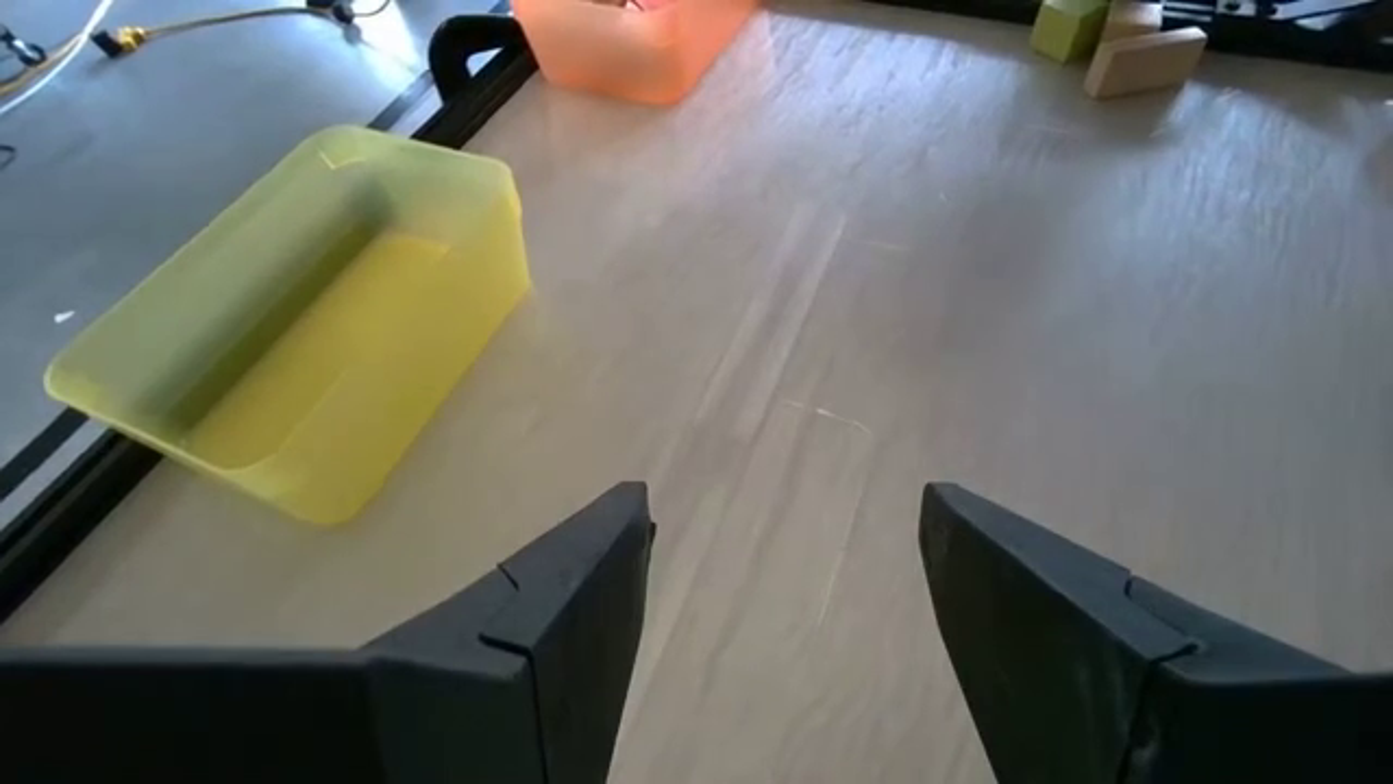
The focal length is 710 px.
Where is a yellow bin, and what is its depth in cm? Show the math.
Location: (273, 362)
Edge pixels: (187, 463), (424, 145)
Apparent size = sqrt((424 - 187)^2 + (463 - 145)^2) = 397 px
Physical size ≈ 19.1 cm
Depth = focal length * physical size / apparent size = 710 * 19.1 / 397 = 34.2 cm
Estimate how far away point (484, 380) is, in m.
0.349
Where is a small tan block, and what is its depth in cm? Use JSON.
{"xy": [1143, 64], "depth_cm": 42.6}
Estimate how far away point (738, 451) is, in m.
0.315
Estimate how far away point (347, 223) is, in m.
0.394
